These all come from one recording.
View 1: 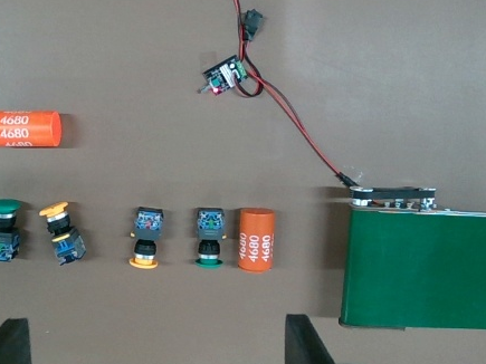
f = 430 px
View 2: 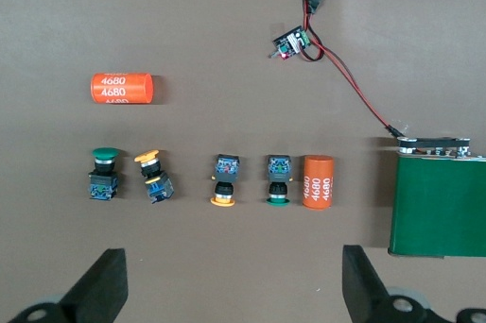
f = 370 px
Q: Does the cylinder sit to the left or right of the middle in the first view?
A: Left
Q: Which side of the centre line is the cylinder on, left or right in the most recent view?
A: Left
